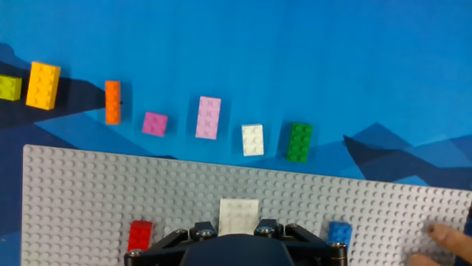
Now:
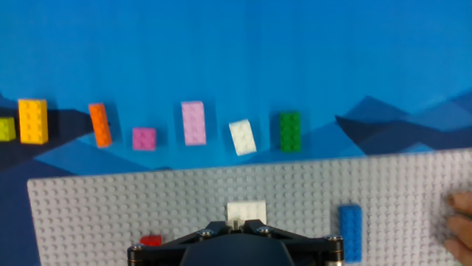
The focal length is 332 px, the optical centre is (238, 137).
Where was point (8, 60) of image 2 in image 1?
[27, 17]
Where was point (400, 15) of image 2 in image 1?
[423, 51]
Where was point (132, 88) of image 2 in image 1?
[152, 71]
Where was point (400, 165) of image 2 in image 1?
[395, 193]
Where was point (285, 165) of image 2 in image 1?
[288, 173]
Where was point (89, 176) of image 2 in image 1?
[91, 151]
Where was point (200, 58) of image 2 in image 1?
[225, 54]
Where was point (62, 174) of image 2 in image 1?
[61, 145]
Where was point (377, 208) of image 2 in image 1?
[365, 229]
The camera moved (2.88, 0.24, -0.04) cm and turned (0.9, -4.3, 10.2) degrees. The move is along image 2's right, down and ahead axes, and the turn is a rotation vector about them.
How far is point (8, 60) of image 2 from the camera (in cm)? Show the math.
In image 1: (27, 17)
Lens distortion: small
With the camera's turn undone = (27, 17) rotated by (-0.9, 4.3, -10.2) degrees = (45, 63)
Parallax in x = 45 − 8 = 37 px
Pixels from centre = 45 − 238 = -193 px
Depth = (focal length × move right − pixels from centre × move ahead) ÷ parallax = (332 × 2.88 − (-193) × (-0.04)) ÷ 37 = (956.16 − 7.72) ÷ 37 = 948.44 ÷ 37 = 25.6 cm
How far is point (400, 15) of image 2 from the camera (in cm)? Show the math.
In image 1: (423, 51)
Lens distortion: small
With the camera's turn undone = (423, 51) rotated by (-0.9, 4.3, -10.2) degrees = (437, 18)
Parallax in x = 437 − 400 = 37 px
Pixels from centre = 437 − 238 = 199 px
Depth = (focal length × move right − pixels from centre × move ahead) ÷ parallax = (332 × 2.88 − 199 × (-0.04)) ÷ 37 = (956.16 − (-7.96)) ÷ 37 = 964.12 ÷ 37 = 26.1 cm
